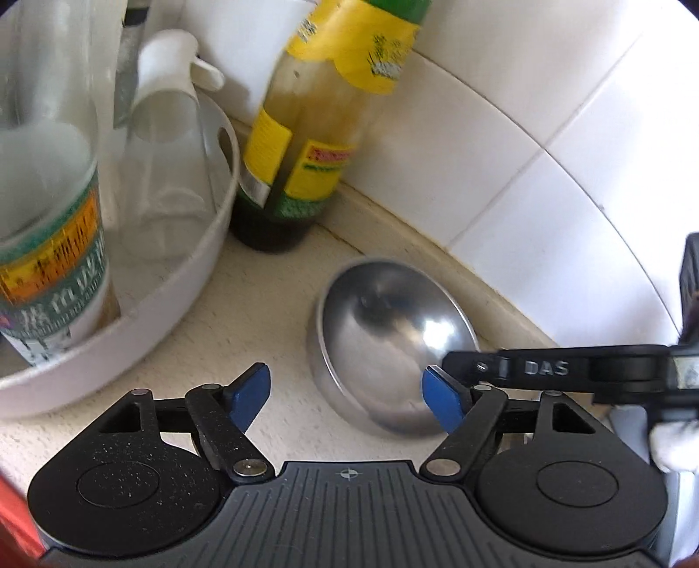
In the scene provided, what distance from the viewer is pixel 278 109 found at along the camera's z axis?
0.153 meters

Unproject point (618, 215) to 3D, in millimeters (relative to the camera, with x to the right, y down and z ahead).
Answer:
(218, -64, 188)

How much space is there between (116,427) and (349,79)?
16.9 centimetres

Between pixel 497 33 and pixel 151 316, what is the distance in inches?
10.20

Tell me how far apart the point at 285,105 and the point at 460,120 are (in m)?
0.124

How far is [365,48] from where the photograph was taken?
0.123 metres

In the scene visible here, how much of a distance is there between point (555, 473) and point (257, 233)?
0.214 metres

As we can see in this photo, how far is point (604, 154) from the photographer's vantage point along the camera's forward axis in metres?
0.167

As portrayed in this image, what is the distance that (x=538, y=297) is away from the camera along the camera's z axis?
26.6 cm

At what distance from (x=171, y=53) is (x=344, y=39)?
6.34 inches

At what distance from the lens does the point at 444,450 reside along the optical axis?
66mm

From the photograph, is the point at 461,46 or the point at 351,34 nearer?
the point at 351,34

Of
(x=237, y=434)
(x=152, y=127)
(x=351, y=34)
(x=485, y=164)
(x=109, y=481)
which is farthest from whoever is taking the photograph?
(x=485, y=164)

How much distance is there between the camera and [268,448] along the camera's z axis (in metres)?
0.162

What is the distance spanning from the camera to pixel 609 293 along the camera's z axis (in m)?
0.232

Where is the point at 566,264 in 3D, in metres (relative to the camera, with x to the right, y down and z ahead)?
(0.189, -0.026, 0.236)

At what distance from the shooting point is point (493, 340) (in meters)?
0.296

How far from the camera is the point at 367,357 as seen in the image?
7.44 inches

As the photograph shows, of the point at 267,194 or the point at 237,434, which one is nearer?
the point at 237,434

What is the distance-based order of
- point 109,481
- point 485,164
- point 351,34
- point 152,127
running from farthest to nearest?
point 485,164
point 152,127
point 351,34
point 109,481

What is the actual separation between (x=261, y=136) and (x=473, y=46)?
15.2cm

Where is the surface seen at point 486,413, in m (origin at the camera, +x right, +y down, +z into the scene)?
(0.039, 0.033, 0.082)

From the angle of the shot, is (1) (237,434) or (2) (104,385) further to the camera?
(2) (104,385)
